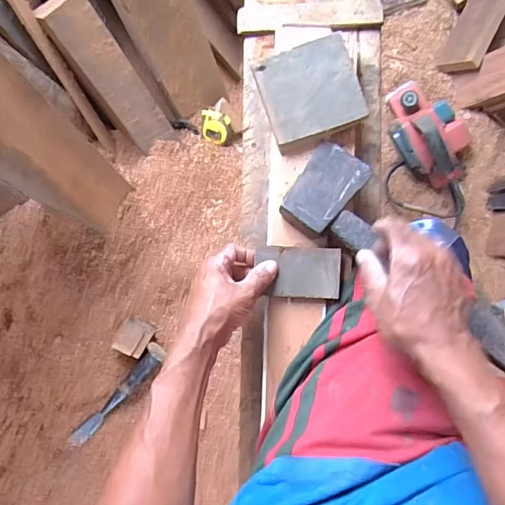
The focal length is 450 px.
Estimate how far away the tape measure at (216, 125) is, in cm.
98.9
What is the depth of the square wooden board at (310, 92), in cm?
54.8
